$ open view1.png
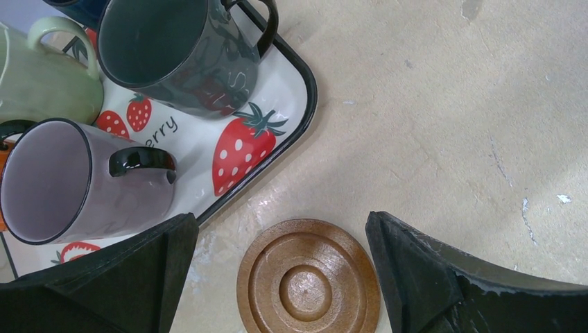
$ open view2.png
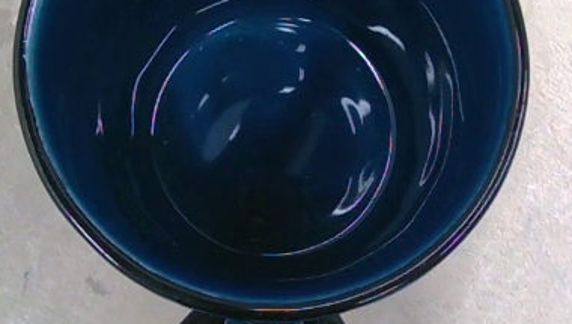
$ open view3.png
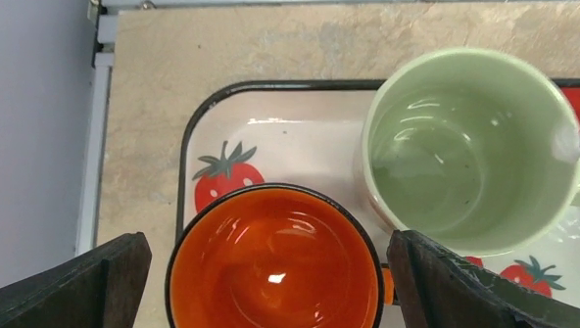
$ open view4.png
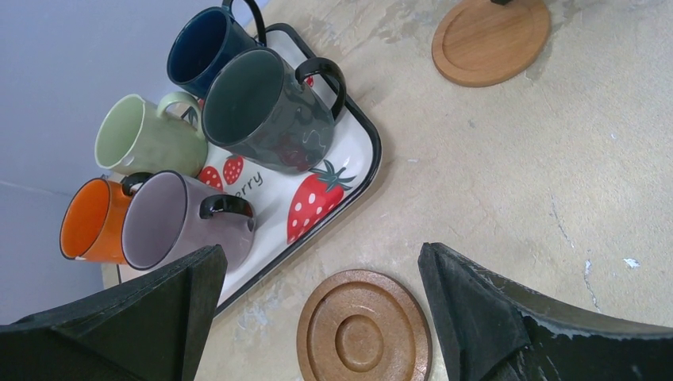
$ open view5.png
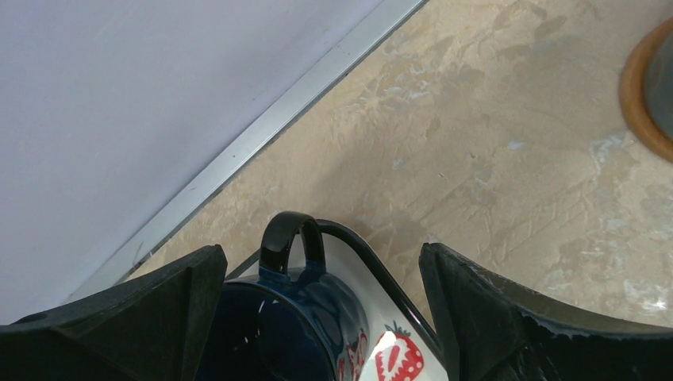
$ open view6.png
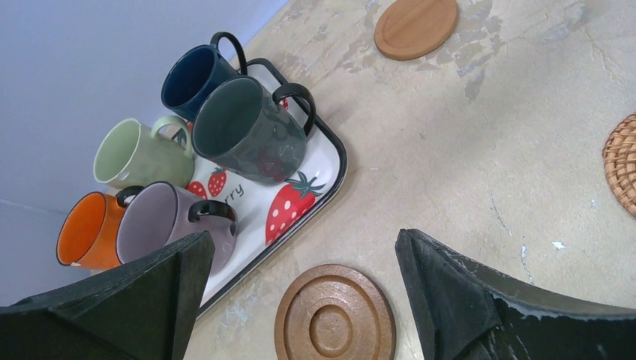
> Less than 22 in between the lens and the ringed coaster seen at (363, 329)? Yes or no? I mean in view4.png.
yes
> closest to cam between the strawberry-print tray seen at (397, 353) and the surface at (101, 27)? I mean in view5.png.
the surface at (101, 27)
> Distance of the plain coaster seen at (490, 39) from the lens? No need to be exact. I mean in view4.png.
11 in
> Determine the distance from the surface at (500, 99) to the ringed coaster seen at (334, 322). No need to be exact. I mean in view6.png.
9 in
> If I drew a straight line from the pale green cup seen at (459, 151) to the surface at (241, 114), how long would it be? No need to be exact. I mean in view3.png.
5 in
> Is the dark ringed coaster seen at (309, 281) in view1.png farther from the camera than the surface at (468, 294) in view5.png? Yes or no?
yes
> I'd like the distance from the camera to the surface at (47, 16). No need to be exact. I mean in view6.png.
16 in
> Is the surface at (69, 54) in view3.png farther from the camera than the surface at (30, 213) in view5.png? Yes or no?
yes
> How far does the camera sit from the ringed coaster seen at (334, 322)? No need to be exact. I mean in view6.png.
11 in
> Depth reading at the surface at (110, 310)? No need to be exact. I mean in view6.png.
3 in
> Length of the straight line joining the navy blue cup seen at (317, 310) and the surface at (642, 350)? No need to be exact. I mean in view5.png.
5 in
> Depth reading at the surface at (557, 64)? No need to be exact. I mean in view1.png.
8 in
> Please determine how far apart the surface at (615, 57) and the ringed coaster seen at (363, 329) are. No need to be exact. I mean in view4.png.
10 in
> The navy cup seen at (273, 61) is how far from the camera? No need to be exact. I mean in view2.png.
6 in
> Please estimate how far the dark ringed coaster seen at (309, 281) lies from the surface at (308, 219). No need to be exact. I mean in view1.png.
2 in
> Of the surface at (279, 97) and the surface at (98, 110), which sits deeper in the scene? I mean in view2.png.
the surface at (279, 97)
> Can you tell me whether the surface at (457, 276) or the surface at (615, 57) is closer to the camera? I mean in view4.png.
the surface at (457, 276)
